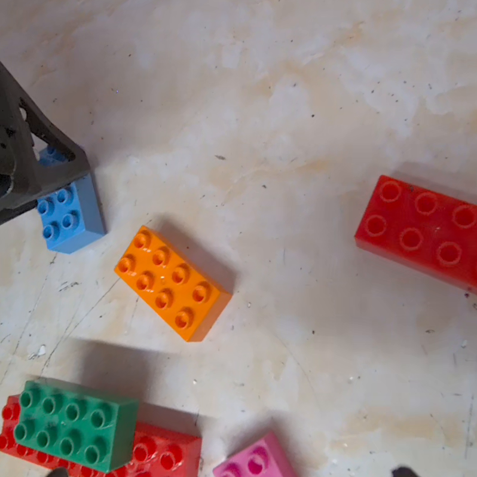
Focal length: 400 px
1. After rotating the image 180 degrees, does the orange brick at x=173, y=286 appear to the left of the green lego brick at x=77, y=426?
yes
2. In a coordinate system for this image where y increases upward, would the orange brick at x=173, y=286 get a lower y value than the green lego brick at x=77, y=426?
no
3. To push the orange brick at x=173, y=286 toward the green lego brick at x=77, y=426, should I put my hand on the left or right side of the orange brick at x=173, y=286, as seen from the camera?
right
